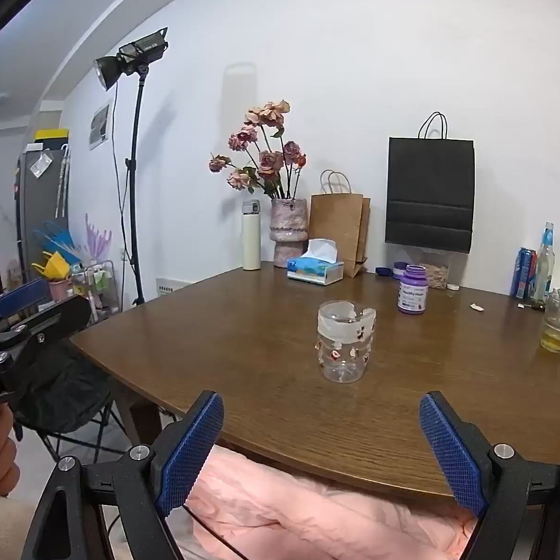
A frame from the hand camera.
Looking at the picture, what's the actual width of the cup at pixel [345, 324]? -> 2.6 inches
Taking depth into account, what's the distance between the brown paper bag at pixel [340, 216] and the purple bottle at pixel [413, 284]? -> 15.8 inches
Please tell me the depth of the purple bottle at pixel [413, 284] as seen from the camera. -> 22.4 inches
Give me the longest visible dimension of the cup at pixel [345, 324]. -> 4.2 inches
What's the as-the-crow-flies distance from the cup at pixel [345, 324] to the tissue box at pixel [306, 269]? -> 18.8 inches
